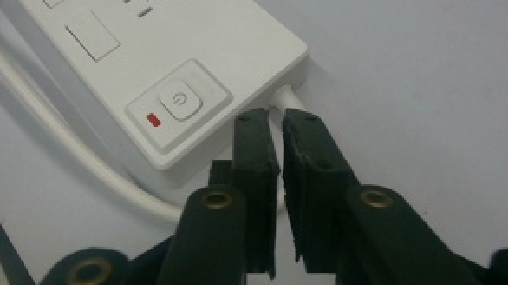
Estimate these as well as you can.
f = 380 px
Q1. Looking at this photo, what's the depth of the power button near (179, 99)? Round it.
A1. Approx. 16 cm.

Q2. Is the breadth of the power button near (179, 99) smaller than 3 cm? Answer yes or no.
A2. Yes.

